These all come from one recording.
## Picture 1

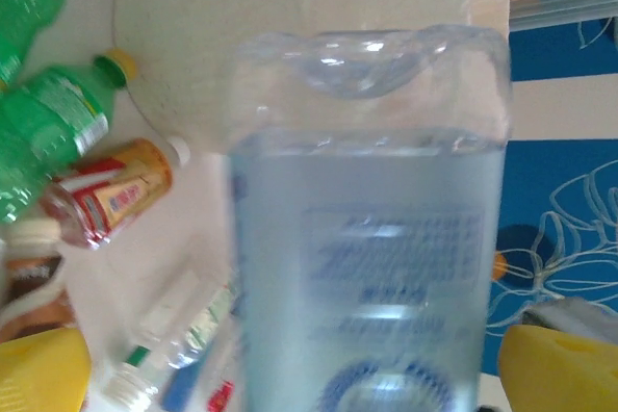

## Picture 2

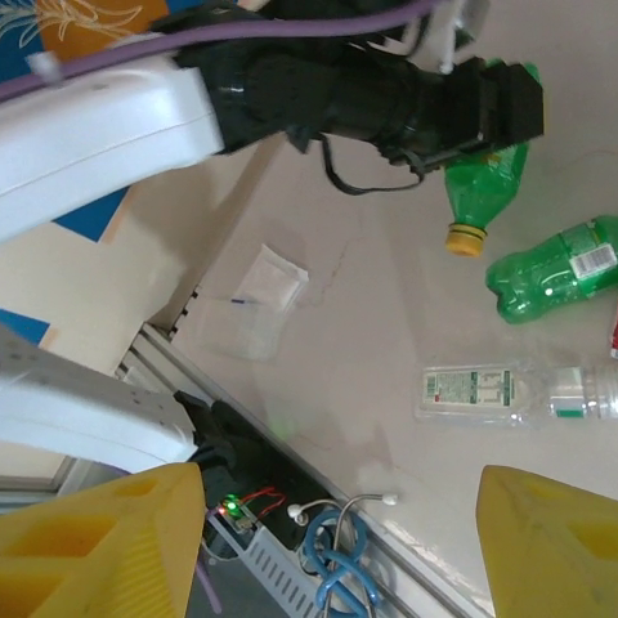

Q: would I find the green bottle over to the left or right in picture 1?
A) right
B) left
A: B) left
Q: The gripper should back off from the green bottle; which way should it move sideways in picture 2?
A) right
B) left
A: B) left
